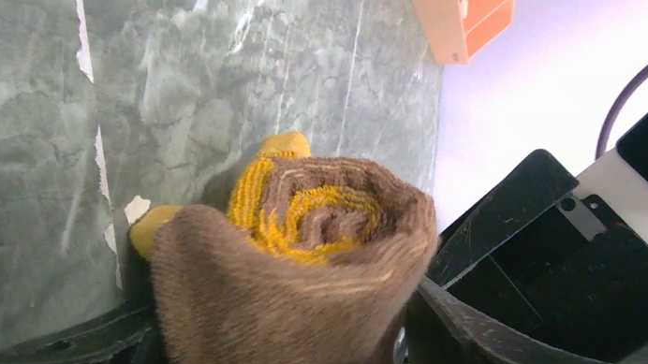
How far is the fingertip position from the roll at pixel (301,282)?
6.6 centimeters

